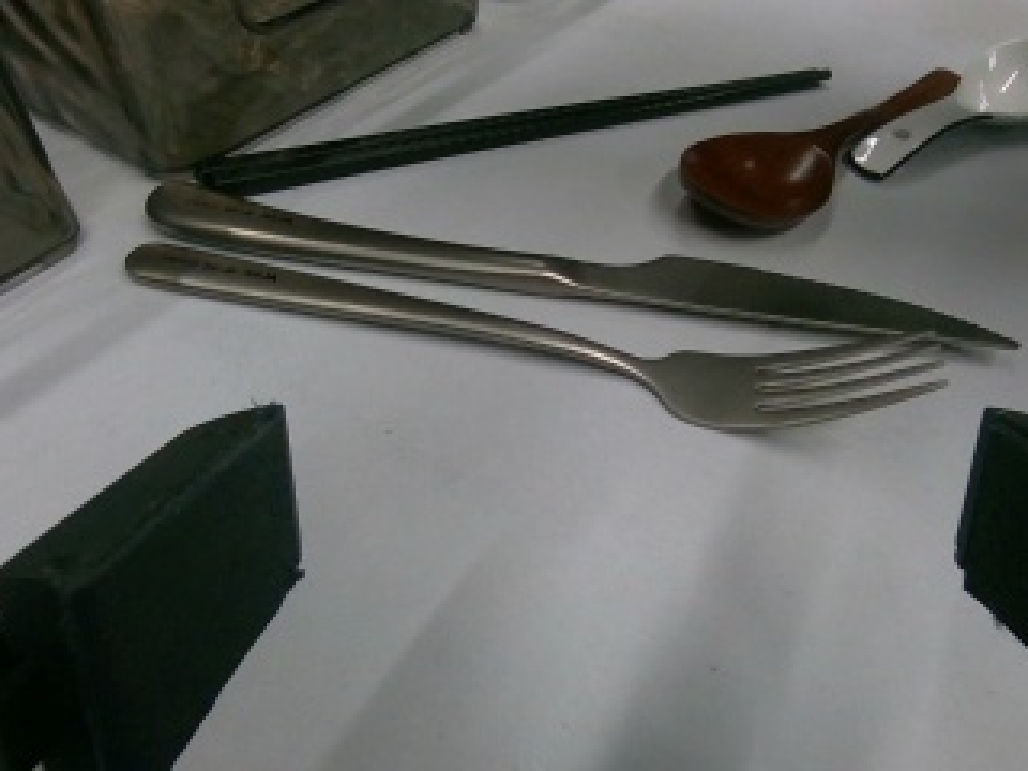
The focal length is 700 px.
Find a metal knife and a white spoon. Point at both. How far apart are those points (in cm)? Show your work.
Metal knife: pixel (685, 284), depth ≈ 18.7 cm
White spoon: pixel (1026, 81), depth ≈ 27.6 cm
Gap across the image ≈ 17.9 cm
Depth gap = 27.6 − 18.7 = 8.9 cm
Straight-line distance = √(gap across the image² + depth gap²) = √(17.9² + 8.9²) = 20.0 cm
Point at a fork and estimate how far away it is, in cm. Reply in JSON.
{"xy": [779, 390], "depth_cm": 17.1}
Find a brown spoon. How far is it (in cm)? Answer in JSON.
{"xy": [756, 175], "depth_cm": 21.1}
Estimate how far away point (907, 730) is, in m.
0.13
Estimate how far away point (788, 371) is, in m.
0.18
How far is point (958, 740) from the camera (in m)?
0.13
